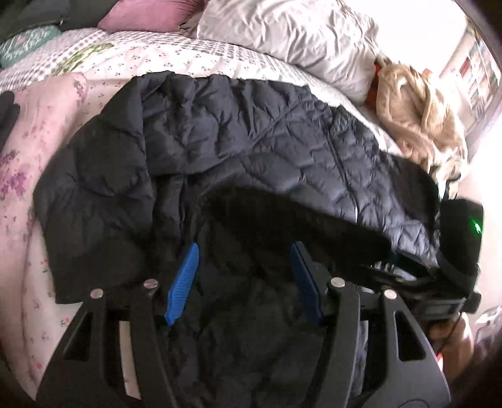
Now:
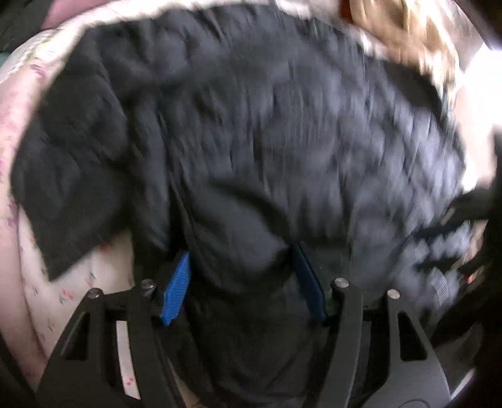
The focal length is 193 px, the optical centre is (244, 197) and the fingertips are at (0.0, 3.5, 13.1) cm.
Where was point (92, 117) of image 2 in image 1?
[123, 180]
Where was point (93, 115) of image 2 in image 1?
[124, 179]
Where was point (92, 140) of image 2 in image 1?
[120, 209]
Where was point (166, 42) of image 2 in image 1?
[201, 124]
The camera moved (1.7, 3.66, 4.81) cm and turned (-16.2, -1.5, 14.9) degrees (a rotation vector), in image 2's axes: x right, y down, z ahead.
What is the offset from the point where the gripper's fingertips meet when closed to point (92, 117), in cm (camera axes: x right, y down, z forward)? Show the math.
Same point in image 1: (123, 180)
Lens distortion: too large to triangulate
Depth: about 11.3 cm
Right of the camera: about -12.7 cm
Down from the camera: about -6.7 cm
From the fingertips = (right, down, depth) - fingertips = (-12.7, -6.7, 11.3) - (0.0, 3.5, 13.1) = (-12.7, -10.2, -1.8) cm
Would closing now pinch that exact spot? no
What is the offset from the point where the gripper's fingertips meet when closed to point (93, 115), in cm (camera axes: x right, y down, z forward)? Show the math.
Same point in image 1: (124, 179)
Lens distortion: too large to triangulate
Depth: about 11.4 cm
Right of the camera: about -12.8 cm
Down from the camera: about -6.9 cm
From the fingertips = (right, down, depth) - fingertips = (-12.8, -6.9, 11.4) - (0.0, 3.5, 13.1) = (-12.8, -10.4, -1.7) cm
Would closing now pinch that exact spot? no
